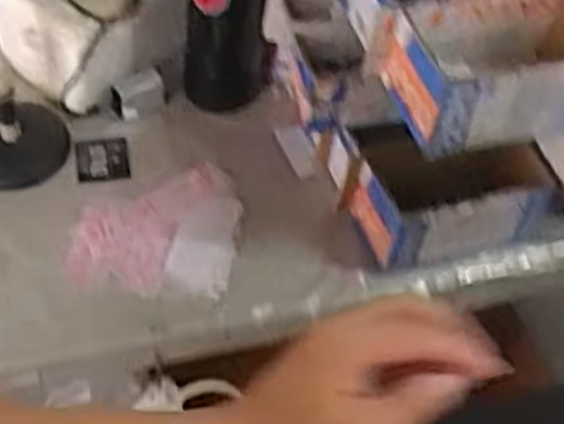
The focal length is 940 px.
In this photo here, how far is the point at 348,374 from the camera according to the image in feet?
1.58

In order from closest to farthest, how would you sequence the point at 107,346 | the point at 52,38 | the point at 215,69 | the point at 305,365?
the point at 305,365 < the point at 107,346 < the point at 52,38 < the point at 215,69

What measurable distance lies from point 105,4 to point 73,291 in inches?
11.69

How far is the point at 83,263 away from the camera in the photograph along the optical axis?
2.749ft

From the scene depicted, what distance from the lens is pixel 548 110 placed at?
72.8 centimetres

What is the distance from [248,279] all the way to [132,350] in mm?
118

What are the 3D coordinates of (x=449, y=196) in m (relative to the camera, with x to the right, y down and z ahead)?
(0.148, -0.015, 0.839)

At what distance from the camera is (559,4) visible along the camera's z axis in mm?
757

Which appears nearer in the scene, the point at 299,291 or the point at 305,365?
the point at 305,365

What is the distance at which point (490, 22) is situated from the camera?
2.513ft

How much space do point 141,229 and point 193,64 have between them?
0.704 ft

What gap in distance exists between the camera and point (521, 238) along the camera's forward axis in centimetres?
90.7

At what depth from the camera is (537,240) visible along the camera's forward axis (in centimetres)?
91.8

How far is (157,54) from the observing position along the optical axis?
978 millimetres

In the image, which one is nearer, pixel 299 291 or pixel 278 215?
pixel 299 291

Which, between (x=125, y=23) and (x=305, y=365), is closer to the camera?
(x=305, y=365)

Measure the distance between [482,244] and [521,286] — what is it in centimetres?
5.2

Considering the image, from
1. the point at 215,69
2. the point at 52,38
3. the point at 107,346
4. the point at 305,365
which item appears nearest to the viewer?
the point at 305,365

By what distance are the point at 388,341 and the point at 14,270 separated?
454mm

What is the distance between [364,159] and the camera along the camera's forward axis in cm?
83.5

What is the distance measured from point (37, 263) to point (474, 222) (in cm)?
39.4

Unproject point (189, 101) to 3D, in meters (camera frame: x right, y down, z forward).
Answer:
(-0.099, -0.118, 0.990)

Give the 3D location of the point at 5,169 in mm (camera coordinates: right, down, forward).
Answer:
(-268, -41, 896)
